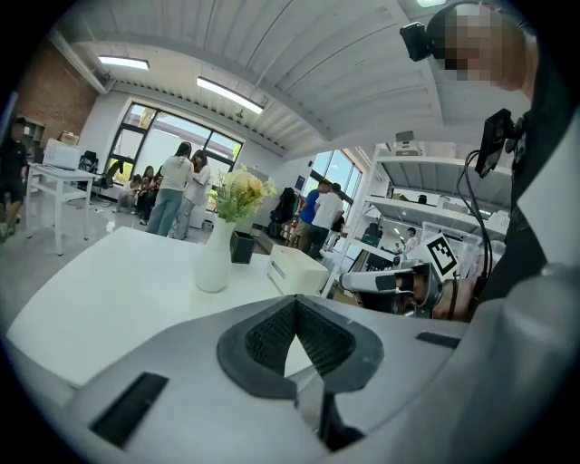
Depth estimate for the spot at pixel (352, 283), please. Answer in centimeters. Depth: 17.9 cm.
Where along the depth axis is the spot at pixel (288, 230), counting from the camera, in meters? 3.565 m from the camera.
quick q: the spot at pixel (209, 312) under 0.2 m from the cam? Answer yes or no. no
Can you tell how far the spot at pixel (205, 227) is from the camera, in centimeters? Looks like 289.2 cm.
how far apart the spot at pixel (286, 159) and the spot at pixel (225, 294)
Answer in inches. Around 159.0 in, point to point.
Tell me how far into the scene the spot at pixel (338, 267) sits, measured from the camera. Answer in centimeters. Approximately 120.3 cm.
